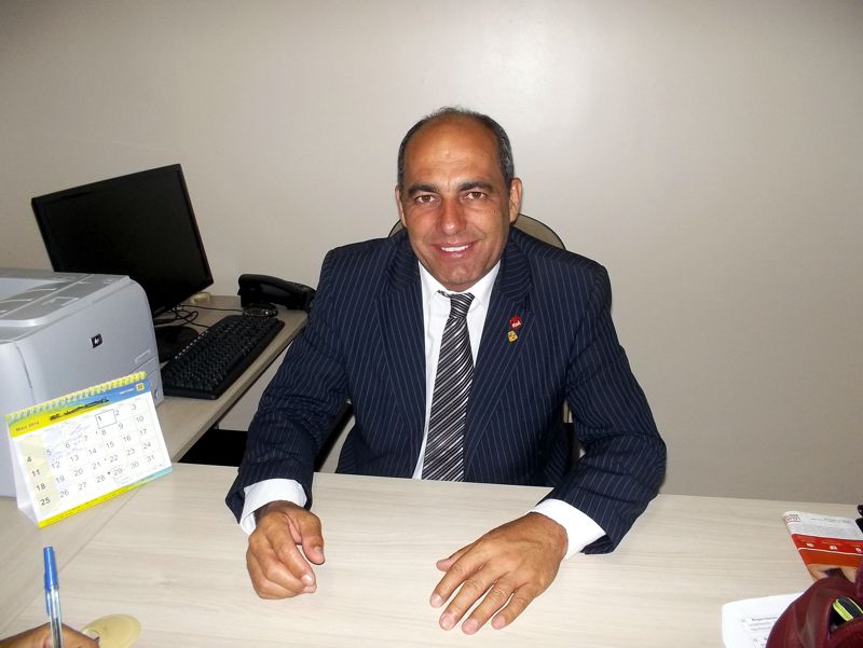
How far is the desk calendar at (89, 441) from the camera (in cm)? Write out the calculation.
Edges: (13, 478), (161, 429)
Actual size ≈ 22.7 cm
Apparent size = √((161 - 13)² + (478 - 429)²) = 156 px
Focal length ≈ 720 px
Depth = focal length · actual size / apparent size = 720 · 22.7 / 156 = 104.8 cm
